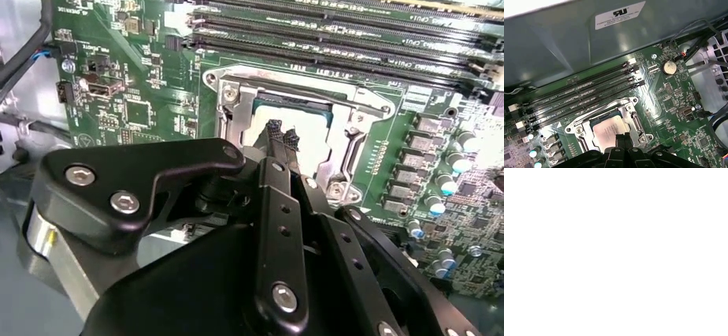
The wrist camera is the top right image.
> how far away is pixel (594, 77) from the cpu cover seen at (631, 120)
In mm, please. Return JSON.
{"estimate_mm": 75}
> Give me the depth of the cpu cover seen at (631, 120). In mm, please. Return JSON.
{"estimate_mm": 183}
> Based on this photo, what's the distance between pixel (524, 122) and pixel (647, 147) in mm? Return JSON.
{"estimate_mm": 156}
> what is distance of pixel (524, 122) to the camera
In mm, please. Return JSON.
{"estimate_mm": 153}
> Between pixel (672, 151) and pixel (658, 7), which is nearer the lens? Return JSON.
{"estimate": "pixel (658, 7)"}
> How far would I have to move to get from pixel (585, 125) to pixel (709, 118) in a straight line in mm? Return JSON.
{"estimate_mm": 183}
